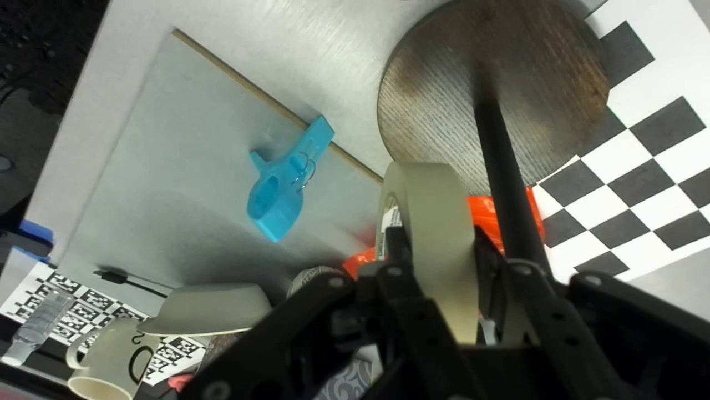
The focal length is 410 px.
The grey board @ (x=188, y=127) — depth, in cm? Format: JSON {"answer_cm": 37.6}
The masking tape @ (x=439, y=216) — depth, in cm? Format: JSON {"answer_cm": 17.0}
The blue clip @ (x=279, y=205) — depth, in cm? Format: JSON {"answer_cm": 28.8}
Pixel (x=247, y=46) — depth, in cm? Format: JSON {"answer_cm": 32.4}
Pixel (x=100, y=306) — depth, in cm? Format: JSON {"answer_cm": 61.4}
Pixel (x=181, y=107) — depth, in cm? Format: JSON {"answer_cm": 36.2}
